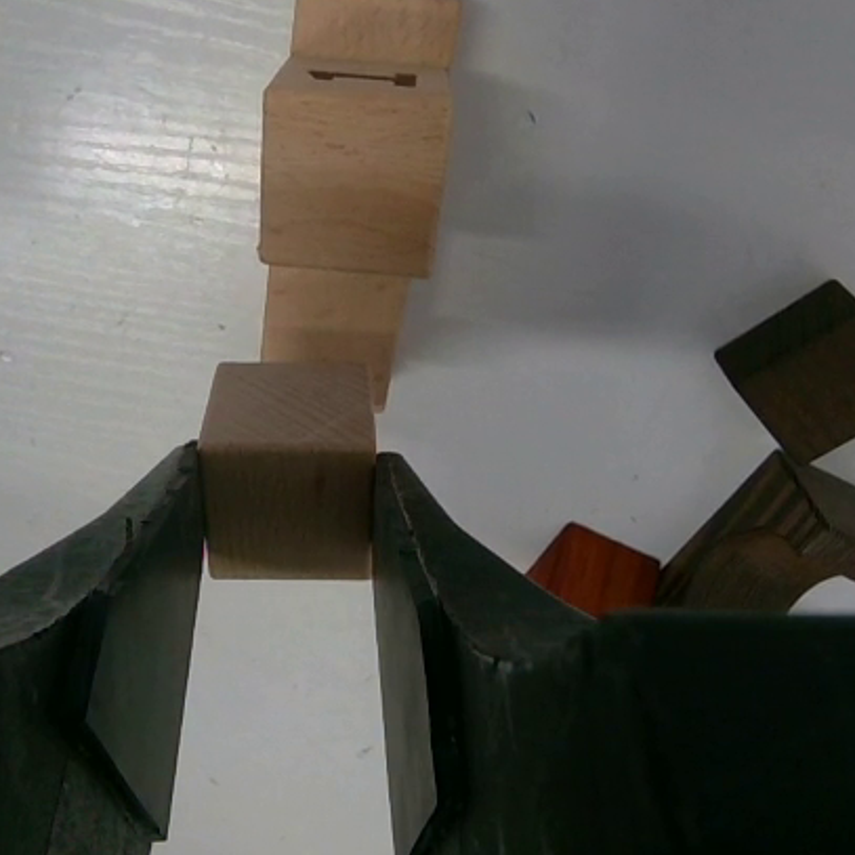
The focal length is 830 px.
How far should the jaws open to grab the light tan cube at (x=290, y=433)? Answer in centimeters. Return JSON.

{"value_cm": 2.8}

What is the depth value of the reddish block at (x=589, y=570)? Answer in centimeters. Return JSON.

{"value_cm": 21.7}

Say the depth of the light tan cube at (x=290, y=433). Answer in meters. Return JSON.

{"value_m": 0.139}

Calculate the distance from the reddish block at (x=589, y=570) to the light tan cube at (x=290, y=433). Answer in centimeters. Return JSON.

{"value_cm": 11.7}

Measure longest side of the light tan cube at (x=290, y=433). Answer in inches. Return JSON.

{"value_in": 1.6}

